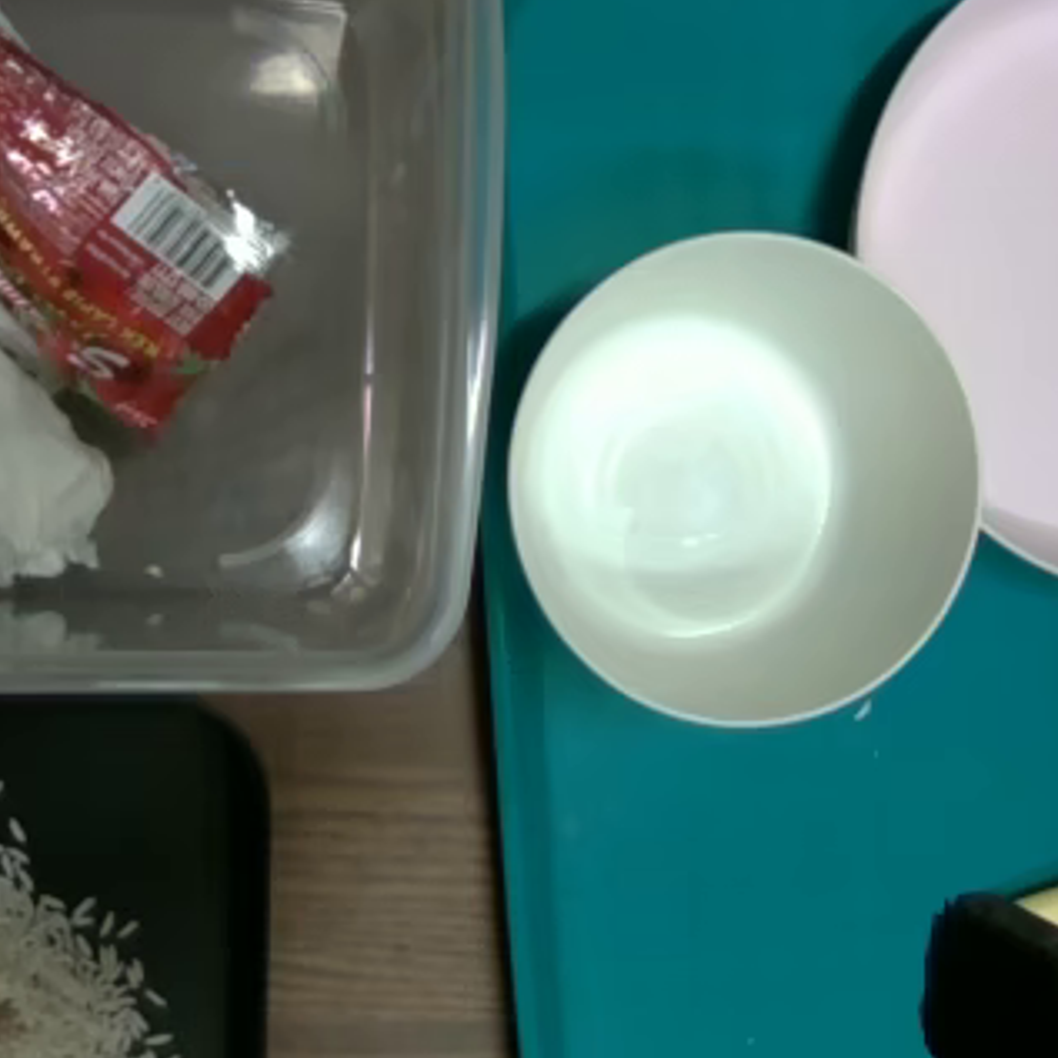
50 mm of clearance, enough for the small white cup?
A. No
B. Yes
A. No
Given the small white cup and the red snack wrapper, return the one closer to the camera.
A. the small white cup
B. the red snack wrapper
B. the red snack wrapper
